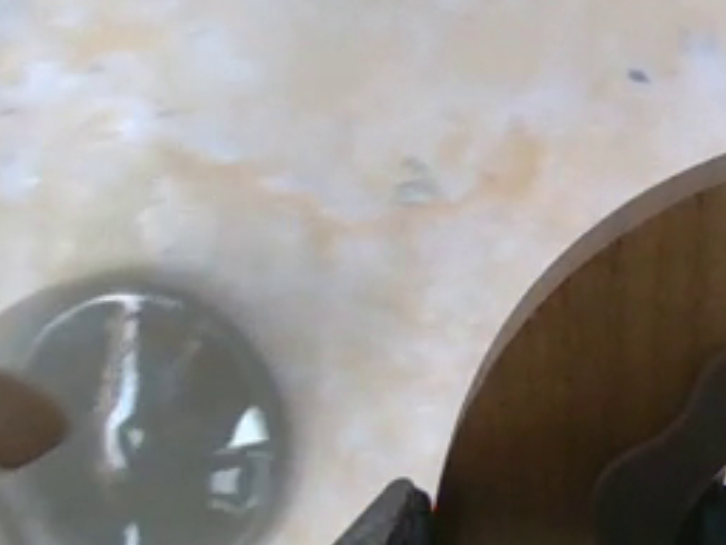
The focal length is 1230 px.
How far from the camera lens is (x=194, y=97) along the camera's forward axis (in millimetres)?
331

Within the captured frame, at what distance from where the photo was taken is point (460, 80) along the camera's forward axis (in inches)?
12.12

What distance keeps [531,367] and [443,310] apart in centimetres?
18.7

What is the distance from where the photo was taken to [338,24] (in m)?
0.316

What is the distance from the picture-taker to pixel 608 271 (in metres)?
0.124

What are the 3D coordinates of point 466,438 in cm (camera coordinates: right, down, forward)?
(1.2, 1.8, 13.3)

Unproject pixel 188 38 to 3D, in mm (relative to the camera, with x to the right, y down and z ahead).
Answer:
(-42, -59, 329)

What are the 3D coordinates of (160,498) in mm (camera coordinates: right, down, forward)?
(-52, 61, 342)

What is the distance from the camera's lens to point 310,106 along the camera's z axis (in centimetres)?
32.1

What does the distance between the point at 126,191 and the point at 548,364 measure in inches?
8.96

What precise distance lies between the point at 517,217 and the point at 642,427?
18.2cm

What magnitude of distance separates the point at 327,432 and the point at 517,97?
3.97 inches

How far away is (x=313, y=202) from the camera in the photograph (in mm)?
324

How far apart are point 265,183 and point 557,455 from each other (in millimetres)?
206

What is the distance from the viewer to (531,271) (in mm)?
307

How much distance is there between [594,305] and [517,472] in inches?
0.83

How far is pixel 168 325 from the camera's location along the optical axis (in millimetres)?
339

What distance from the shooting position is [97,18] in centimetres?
33.6
